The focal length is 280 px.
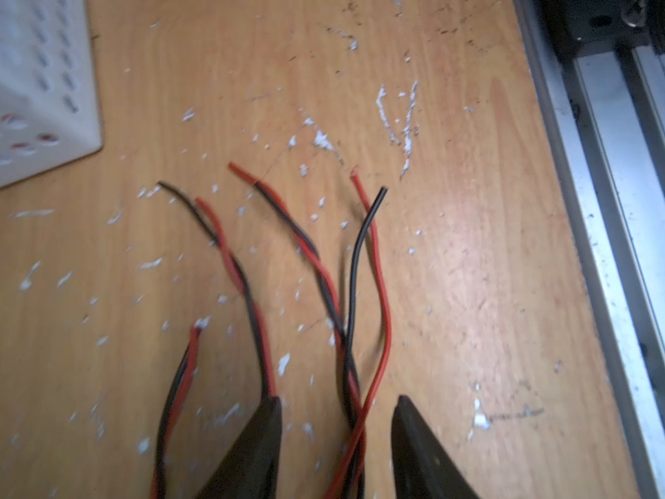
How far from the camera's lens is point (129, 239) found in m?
0.166

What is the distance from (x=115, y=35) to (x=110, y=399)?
22.1cm

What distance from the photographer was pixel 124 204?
17.1 centimetres

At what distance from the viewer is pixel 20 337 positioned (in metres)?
0.162

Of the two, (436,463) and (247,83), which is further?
(247,83)

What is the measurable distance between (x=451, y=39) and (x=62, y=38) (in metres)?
0.230

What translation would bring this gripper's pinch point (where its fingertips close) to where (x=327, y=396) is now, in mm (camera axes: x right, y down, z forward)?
(-3, 15, 44)

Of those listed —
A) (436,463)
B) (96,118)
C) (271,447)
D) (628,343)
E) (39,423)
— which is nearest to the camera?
(436,463)

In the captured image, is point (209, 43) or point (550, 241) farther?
point (209, 43)

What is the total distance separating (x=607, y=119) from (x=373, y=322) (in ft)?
0.523

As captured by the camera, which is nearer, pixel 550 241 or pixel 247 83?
pixel 550 241

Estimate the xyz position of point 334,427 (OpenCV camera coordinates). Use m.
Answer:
(0.001, 0.081, 0.134)

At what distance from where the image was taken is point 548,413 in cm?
12.6

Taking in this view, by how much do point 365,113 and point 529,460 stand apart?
7.16 inches

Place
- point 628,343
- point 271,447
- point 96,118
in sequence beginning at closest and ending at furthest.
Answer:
point 271,447 → point 628,343 → point 96,118

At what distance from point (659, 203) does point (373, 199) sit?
0.460 feet

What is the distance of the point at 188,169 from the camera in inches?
6.73

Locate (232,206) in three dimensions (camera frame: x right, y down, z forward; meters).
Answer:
(-0.057, -0.023, 0.163)

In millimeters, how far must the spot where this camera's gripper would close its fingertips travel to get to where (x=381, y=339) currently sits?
53

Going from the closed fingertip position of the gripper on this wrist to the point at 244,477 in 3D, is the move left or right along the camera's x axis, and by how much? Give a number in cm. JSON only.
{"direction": "left", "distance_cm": 2.0}

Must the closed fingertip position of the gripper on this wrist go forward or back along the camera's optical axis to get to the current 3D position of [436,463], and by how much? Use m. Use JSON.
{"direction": "back", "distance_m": 0.026}

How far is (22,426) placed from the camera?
0.497 feet

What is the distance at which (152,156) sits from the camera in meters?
0.175

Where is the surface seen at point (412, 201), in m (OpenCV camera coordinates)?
(0.044, -0.024, 0.152)

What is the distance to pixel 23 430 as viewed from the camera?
5.94 inches

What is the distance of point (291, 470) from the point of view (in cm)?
13.2

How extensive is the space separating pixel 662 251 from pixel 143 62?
31.4cm
